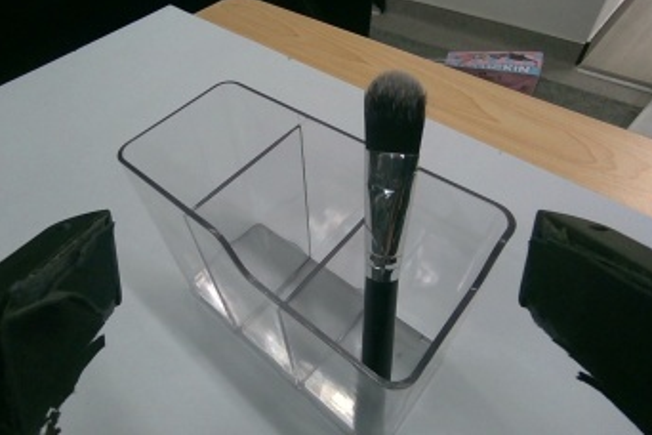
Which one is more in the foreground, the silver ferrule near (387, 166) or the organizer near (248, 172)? silver ferrule
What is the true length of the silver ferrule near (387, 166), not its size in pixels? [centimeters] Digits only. 4
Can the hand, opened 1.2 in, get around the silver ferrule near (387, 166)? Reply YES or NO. YES.
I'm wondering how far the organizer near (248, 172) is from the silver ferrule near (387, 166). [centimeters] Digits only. 5
